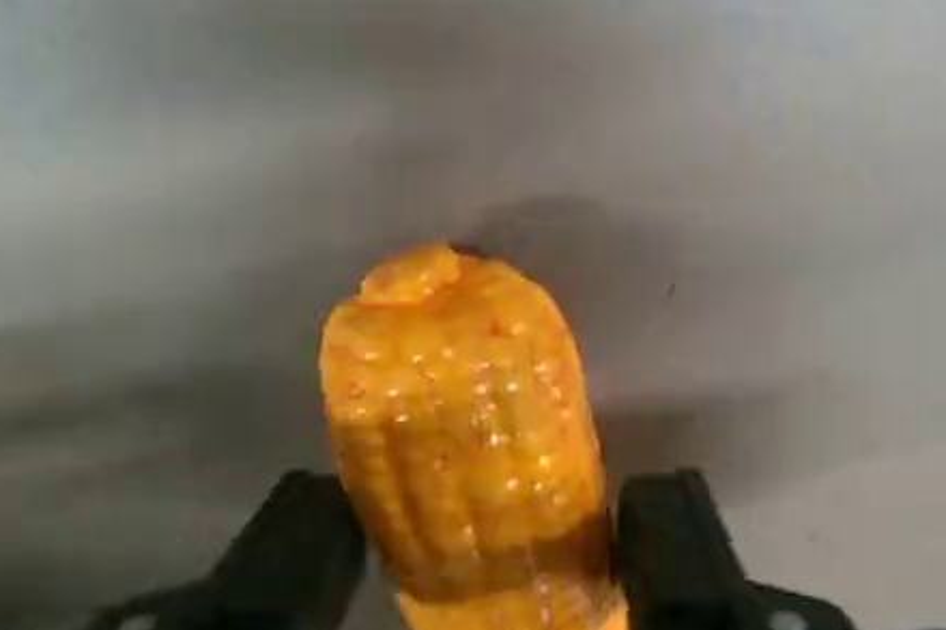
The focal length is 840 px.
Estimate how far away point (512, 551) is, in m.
0.13
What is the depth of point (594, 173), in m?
0.16
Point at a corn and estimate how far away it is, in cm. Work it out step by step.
Pixel: (454, 381)
Opposite edges: (368, 532), (603, 480)
Size in pixels = √((603 - 368)² + (532 - 480)²) = 241 px
True size ≈ 3.8 cm
Distance from the camera = focal length · true size / size in pixels = 840 · 3.8 / 241 = 13.2 cm
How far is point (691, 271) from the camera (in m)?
0.17
